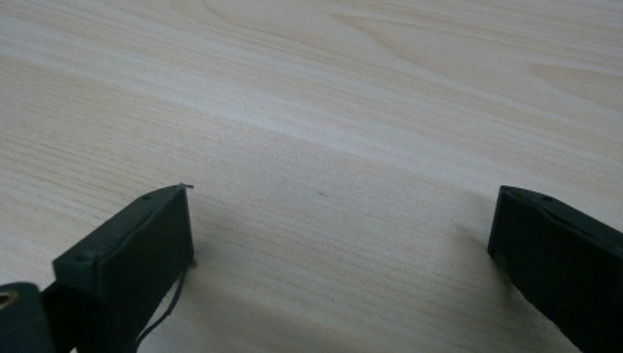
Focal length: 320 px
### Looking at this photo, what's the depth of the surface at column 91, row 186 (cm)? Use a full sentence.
The z-distance from the camera to the surface at column 91, row 186 is 13.5 cm.

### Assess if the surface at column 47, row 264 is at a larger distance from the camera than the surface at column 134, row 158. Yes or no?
no

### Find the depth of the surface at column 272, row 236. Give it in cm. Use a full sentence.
Measured from the camera, the surface at column 272, row 236 is 12.4 cm away.

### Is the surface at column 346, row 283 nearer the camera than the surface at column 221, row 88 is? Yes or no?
yes

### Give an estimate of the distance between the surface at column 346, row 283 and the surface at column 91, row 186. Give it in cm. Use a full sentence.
The Euclidean distance from the surface at column 346, row 283 to the surface at column 91, row 186 measures 11.3 cm.

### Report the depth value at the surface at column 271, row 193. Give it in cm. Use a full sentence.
The distance between the lens and the surface at column 271, row 193 is 13.3 cm.

